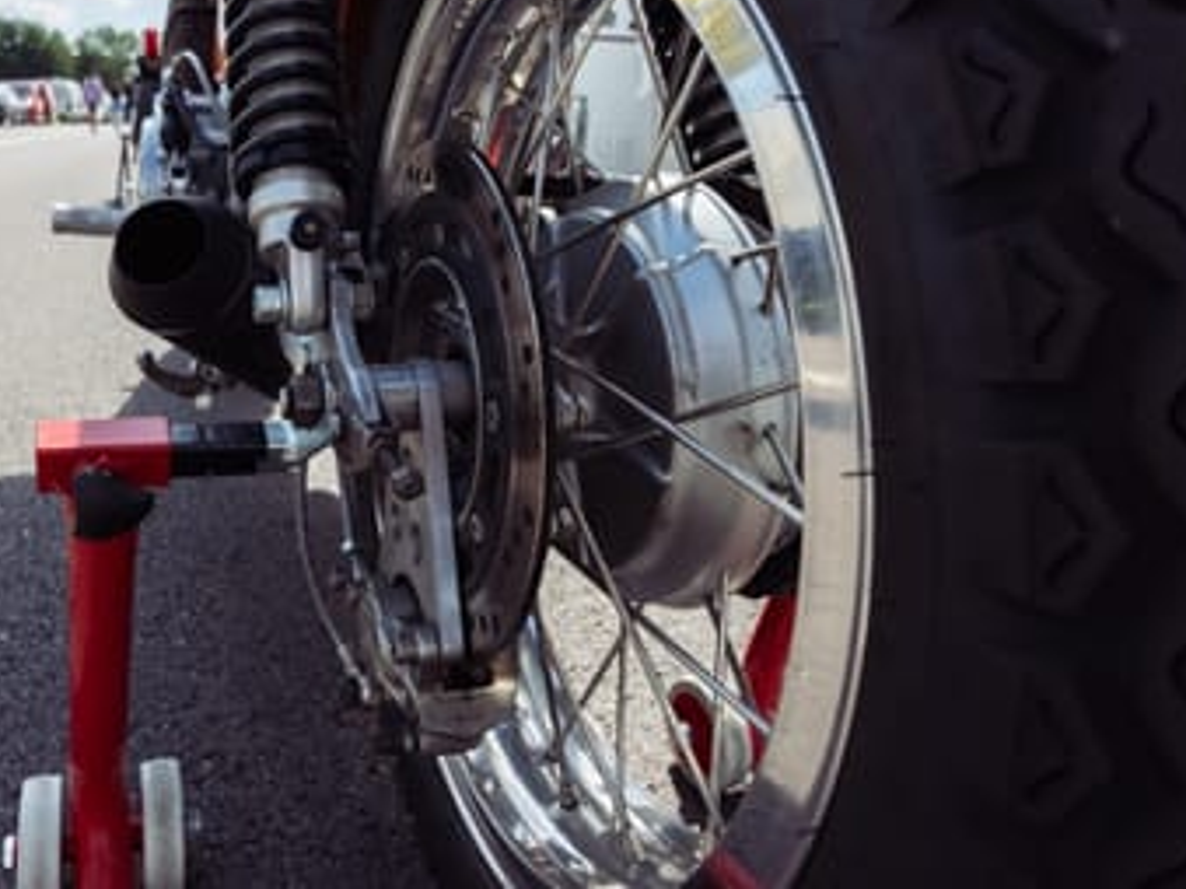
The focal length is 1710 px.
Query: The shock absorber spring @ <281, 29> and the wheel spoke @ <683, 439>: which of them is farther from the lens?
Result: the shock absorber spring
Query: In the real world, how long is the wheel hub @ <690, 379>? A rough figure will do.
Result: 8 inches
